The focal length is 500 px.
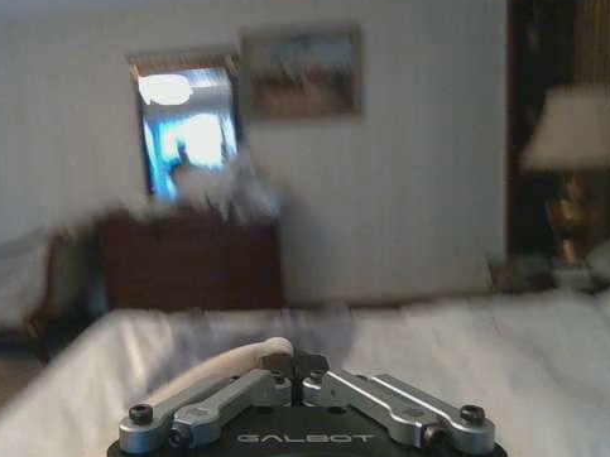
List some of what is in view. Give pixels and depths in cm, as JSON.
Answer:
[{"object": "framed painting", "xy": [298, 70], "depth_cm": 343.6}, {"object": "table lamp", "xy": [574, 133], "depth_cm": 213.3}]

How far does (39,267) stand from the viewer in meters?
2.851

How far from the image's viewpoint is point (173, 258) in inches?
121.21

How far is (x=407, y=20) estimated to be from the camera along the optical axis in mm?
3416

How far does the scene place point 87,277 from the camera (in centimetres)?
334.0

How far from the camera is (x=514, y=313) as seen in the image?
147.3 cm

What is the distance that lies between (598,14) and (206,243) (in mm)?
2324

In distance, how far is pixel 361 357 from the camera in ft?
4.346

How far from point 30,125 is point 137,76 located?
86.8 cm

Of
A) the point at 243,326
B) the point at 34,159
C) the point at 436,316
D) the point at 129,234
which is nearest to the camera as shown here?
the point at 243,326

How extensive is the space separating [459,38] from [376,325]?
2552mm

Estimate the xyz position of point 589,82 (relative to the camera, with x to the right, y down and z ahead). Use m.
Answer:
(1.358, -0.698, 2.507)

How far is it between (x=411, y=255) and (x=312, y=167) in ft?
3.130

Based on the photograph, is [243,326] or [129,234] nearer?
[243,326]

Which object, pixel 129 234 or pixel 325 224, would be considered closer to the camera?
pixel 129 234

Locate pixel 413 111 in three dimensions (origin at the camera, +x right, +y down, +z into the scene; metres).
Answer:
(0.738, -0.799, 3.500)

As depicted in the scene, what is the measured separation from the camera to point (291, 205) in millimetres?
3568

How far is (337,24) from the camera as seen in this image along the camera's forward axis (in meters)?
3.405
